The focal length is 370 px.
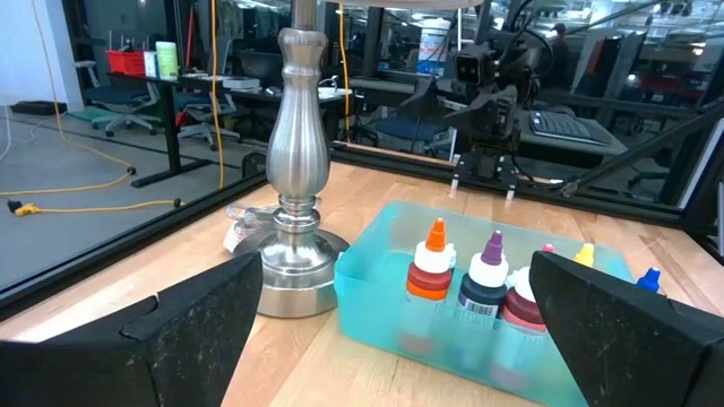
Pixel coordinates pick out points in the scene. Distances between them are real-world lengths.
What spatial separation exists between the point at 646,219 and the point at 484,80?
420 millimetres

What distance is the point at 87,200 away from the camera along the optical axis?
2198 mm

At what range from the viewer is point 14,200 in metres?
2.115

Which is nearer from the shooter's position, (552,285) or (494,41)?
(552,285)

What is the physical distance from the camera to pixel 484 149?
72.0 centimetres

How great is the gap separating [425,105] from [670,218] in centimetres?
50.2

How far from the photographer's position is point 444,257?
0.300 metres

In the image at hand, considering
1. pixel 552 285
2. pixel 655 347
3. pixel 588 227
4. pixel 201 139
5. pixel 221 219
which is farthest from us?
pixel 201 139

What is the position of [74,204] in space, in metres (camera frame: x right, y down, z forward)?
(-1.715, -0.019, 2.134)

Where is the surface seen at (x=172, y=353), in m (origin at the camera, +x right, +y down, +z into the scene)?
(-0.036, 0.027, 0.068)

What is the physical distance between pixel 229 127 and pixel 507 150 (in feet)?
11.236

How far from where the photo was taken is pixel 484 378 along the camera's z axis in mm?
288

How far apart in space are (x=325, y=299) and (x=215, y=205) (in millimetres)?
269

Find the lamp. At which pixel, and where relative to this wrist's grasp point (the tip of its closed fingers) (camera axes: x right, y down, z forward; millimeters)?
(300,170), offset (-67, -52, 212)

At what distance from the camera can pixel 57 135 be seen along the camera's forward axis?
10.704 feet

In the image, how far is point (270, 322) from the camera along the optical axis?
1.085 ft

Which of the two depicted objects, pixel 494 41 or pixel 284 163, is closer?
pixel 284 163

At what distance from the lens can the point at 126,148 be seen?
313.3 centimetres
